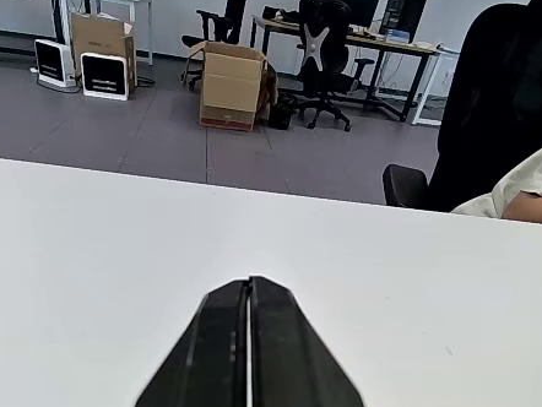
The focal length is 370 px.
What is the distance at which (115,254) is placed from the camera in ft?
0.91

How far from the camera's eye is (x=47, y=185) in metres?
0.35

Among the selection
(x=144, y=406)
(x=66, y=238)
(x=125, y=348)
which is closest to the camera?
(x=144, y=406)

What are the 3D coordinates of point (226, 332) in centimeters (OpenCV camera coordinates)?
(-0.9, 2.5, 7.0)

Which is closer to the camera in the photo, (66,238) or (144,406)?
(144,406)

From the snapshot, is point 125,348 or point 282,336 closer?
point 282,336

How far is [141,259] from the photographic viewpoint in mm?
278

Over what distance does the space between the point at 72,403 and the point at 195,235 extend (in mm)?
161

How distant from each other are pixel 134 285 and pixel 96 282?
0.03 metres

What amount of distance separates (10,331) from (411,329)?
10.36 inches

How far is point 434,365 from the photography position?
237 mm

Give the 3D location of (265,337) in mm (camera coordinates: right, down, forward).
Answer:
(-1, 24, 65)

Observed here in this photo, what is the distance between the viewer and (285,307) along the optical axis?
0.07 m

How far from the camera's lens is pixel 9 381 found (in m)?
0.18

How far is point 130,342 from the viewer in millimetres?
213

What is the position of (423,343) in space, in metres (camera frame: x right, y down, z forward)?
(0.106, 0.098, 0.253)

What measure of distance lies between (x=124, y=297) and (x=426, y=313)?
0.22 meters

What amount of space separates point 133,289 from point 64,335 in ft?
0.17

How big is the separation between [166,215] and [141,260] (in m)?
0.07

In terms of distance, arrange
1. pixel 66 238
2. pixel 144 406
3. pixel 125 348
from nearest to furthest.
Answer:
1. pixel 144 406
2. pixel 125 348
3. pixel 66 238

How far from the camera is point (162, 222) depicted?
0.33 meters

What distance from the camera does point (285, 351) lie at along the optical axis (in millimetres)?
62
